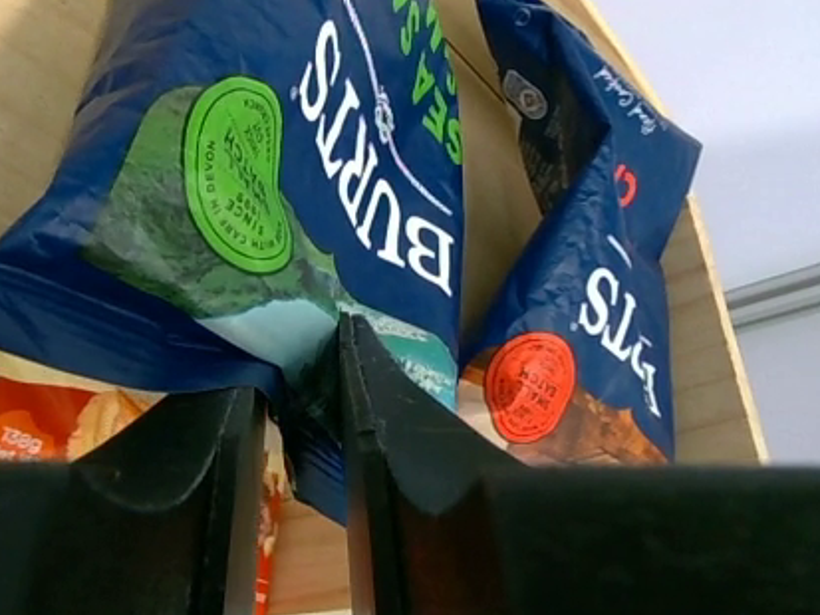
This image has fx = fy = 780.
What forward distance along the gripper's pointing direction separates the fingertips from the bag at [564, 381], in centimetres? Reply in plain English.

Measured along the approach axis, the fingertips are short of the bag at [564, 381] by 2.3 centimetres.

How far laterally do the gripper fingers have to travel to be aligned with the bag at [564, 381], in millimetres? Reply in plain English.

The side-to-side move that centers the gripper on the bag at [564, 381] is 68 millimetres right.

